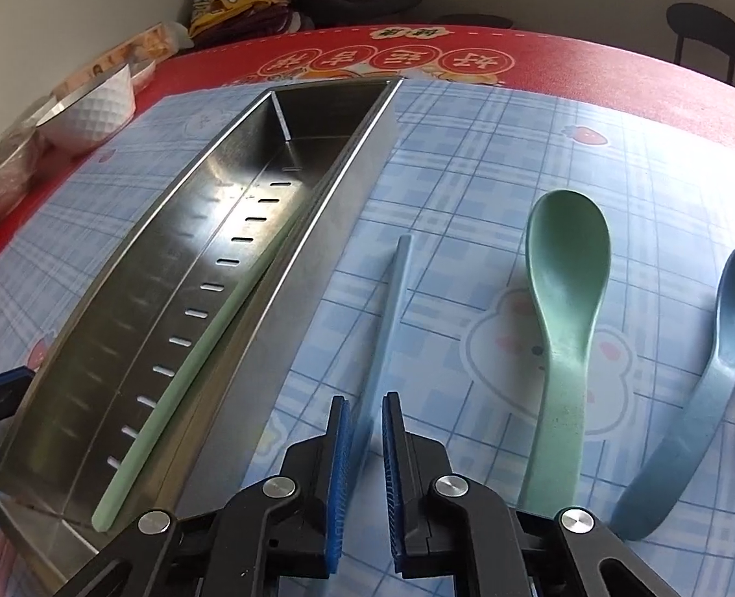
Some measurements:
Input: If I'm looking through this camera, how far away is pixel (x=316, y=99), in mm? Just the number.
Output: 236
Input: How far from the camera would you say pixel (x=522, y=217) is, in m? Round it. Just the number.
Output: 0.18
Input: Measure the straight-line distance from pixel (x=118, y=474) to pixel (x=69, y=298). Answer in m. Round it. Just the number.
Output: 0.15
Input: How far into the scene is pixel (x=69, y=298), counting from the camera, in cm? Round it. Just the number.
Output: 21
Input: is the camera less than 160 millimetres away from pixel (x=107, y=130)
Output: nope
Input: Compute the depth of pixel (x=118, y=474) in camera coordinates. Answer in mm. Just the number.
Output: 125
